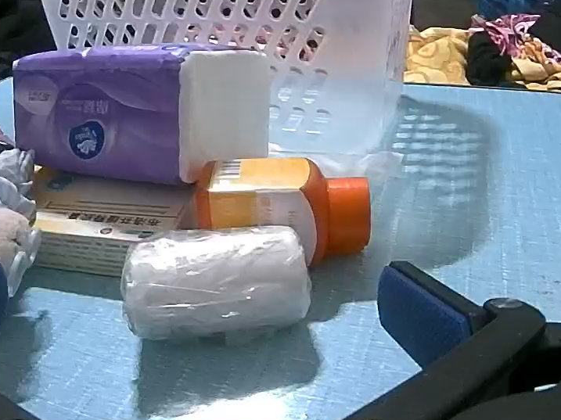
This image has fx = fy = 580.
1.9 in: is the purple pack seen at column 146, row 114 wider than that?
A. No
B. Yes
B
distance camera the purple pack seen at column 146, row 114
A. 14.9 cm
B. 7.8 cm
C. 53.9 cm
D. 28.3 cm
D
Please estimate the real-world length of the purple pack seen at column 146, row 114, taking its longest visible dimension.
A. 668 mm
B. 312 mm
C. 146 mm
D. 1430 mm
C
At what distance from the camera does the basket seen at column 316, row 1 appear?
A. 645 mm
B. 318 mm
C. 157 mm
B
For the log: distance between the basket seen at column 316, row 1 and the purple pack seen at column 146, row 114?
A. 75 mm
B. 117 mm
B
